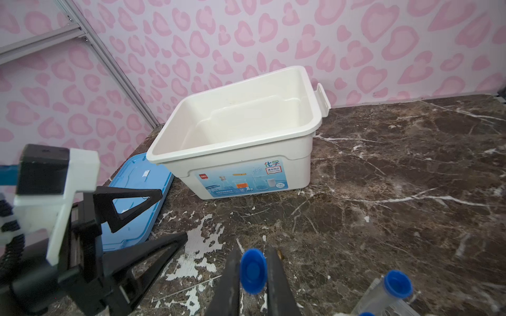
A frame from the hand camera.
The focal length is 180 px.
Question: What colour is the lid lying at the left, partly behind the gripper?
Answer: Blue.

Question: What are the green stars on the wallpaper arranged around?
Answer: They're pink hearts, not green stars.

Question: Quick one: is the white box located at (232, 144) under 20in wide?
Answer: yes

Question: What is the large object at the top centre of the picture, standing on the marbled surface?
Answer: A plastic storage bin.

